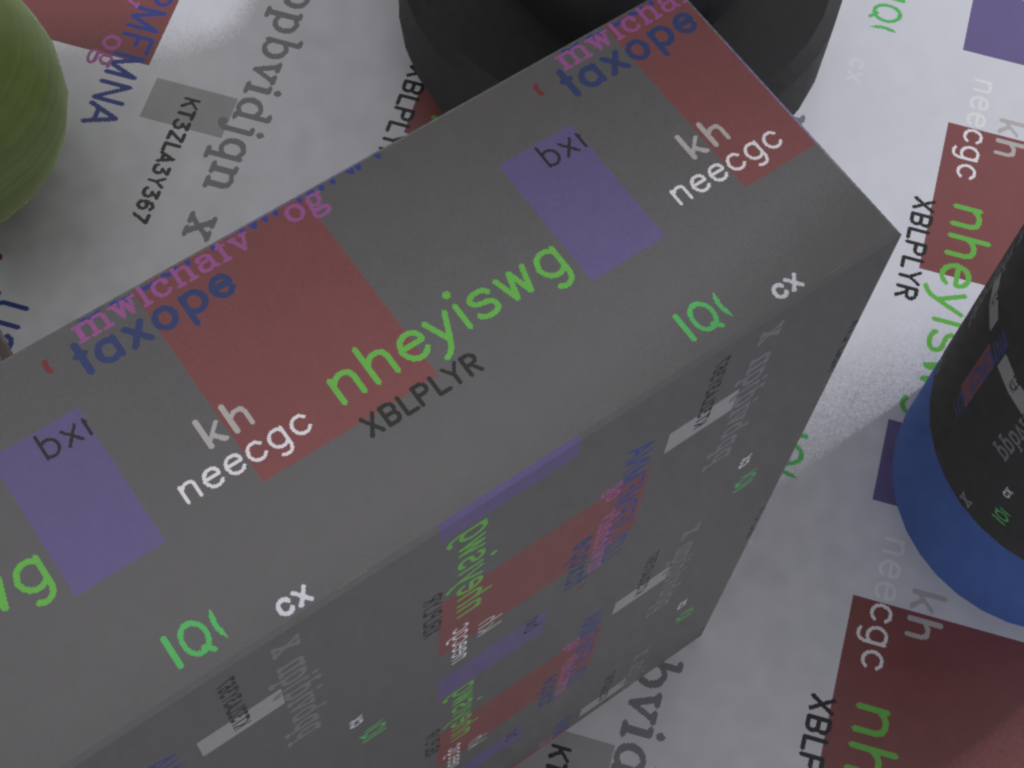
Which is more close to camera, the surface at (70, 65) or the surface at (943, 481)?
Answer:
Of the surface at (70, 65) and the surface at (943, 481), the one in front from the camera's view is the surface at (943, 481).
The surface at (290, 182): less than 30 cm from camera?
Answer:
No
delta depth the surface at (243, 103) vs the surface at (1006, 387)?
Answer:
Behind the surface at (1006, 387), at a greater camera distance, sits the surface at (243, 103), by 13.6 cm.
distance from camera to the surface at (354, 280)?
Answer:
The surface at (354, 280) is at a depth of 25.3 cm.
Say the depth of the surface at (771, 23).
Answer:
From the viewpoint of this photo, the surface at (771, 23) is 50.5 cm away.
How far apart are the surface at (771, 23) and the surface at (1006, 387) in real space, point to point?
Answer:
The surface at (771, 23) and the surface at (1006, 387) are 16.4 cm apart.
